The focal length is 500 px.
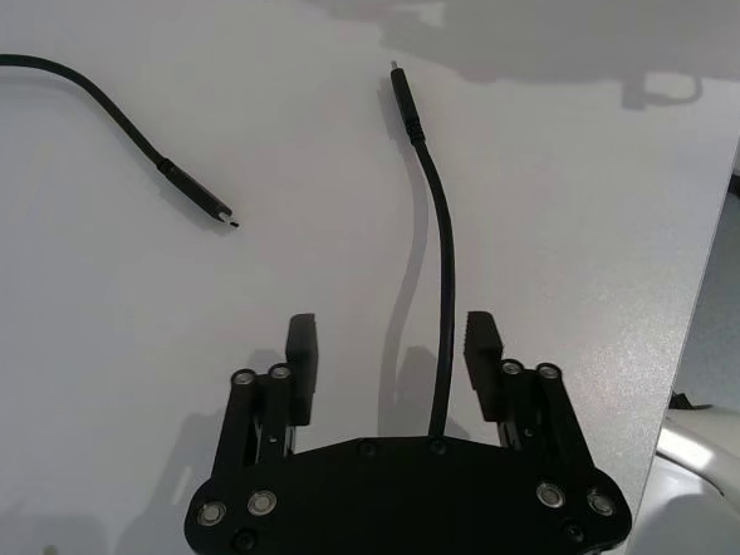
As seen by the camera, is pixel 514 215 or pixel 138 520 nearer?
pixel 138 520

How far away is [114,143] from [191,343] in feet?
0.326

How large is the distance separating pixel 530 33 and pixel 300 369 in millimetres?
206

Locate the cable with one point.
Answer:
(450,260)

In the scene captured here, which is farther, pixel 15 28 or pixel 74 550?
pixel 15 28

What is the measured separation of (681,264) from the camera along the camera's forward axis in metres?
0.211

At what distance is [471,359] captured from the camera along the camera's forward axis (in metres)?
0.158

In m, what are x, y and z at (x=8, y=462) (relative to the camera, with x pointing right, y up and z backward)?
(-0.121, -0.062, -0.163)

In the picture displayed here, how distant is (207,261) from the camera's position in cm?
19.5

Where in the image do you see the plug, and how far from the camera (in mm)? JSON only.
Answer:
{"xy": [401, 84], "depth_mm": 224}

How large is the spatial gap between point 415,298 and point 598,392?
8.1 centimetres

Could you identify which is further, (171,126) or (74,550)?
(171,126)

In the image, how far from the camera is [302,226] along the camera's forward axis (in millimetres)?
203

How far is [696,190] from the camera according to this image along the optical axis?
0.733 feet

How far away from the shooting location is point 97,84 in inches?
8.88

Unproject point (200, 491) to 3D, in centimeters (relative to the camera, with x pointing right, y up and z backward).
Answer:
(-3.6, -4.6, -10.5)

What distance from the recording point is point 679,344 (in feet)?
0.655

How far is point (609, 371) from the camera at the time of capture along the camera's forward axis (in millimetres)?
194

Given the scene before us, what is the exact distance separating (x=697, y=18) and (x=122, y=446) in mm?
335
